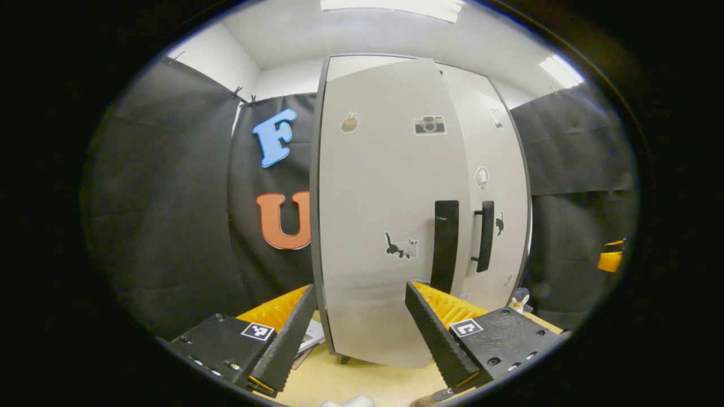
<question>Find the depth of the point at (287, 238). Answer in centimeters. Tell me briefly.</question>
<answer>It's about 82.1 centimetres away.</answer>
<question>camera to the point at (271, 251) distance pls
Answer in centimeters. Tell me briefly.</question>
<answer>Maybe 81.2 centimetres.</answer>
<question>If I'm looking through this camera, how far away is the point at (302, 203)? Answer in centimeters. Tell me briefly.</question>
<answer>It's roughly 82.5 centimetres from the lens.</answer>
